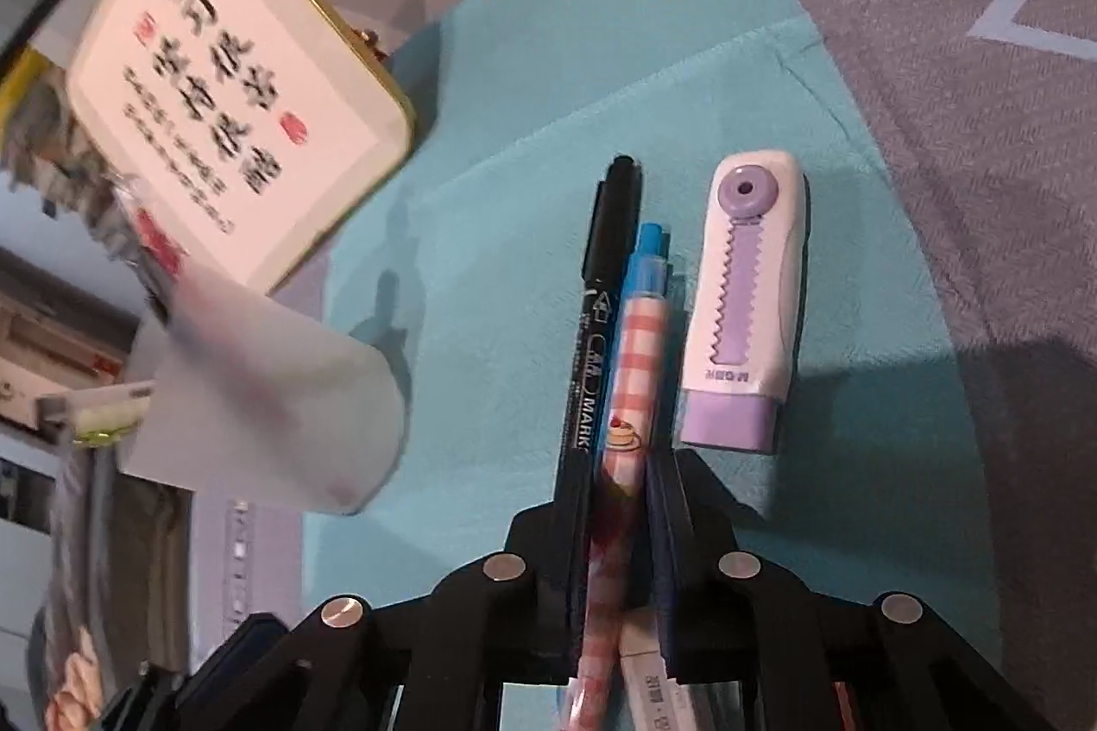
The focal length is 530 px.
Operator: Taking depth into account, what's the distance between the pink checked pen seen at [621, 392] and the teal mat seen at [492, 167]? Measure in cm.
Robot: ~12.8 cm
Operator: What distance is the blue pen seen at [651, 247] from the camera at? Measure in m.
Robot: ~0.147 m
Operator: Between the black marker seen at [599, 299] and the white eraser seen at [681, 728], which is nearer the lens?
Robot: the white eraser
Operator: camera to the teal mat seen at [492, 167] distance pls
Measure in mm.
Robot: ~212 mm
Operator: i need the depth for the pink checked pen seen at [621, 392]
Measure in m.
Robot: ~0.128 m
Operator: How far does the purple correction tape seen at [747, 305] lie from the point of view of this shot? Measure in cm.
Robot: ~12.0 cm
